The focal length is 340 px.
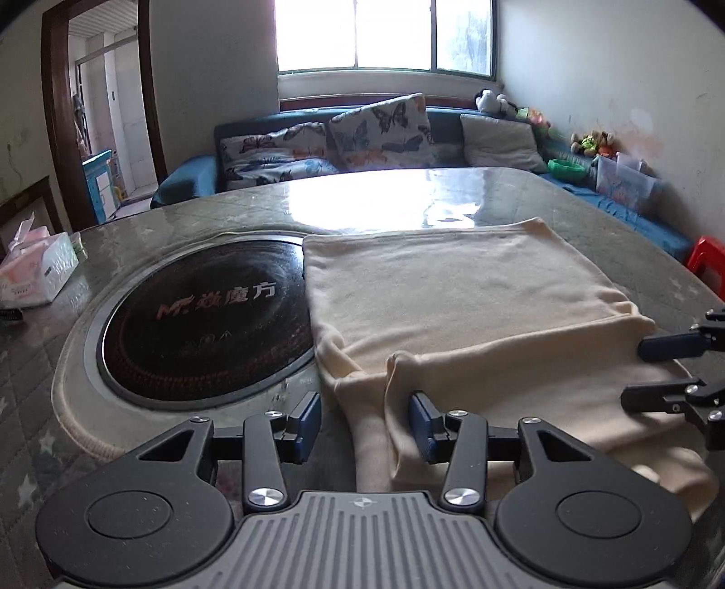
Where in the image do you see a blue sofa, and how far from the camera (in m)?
(448, 154), 1.983 m

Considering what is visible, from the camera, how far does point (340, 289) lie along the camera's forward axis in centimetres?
26.8

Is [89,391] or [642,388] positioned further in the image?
[89,391]

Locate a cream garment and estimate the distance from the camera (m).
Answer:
(457, 290), 0.260 m

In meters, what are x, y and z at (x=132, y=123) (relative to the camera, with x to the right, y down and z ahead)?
(-2.920, -2.442, 2.900)

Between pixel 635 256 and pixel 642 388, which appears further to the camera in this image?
pixel 635 256

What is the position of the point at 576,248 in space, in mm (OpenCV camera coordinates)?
(257, -85, 341)

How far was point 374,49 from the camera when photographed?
2172 mm

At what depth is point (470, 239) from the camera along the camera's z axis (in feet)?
1.090

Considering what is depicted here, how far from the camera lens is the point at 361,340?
217 millimetres

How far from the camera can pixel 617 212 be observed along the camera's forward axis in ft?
4.465

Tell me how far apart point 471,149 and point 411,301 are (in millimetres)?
2143

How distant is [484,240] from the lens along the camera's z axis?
13.05 inches

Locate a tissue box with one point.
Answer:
(36, 272)

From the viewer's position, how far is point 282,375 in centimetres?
20.5

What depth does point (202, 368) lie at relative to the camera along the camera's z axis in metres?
0.209

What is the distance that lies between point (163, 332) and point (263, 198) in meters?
0.307

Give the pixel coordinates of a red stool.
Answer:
[707, 258]

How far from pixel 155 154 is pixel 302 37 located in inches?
60.44

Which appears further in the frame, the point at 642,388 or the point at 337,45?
the point at 337,45

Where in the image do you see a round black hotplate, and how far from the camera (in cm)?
[203, 317], 25.5 cm

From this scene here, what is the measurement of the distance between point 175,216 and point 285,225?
0.218m
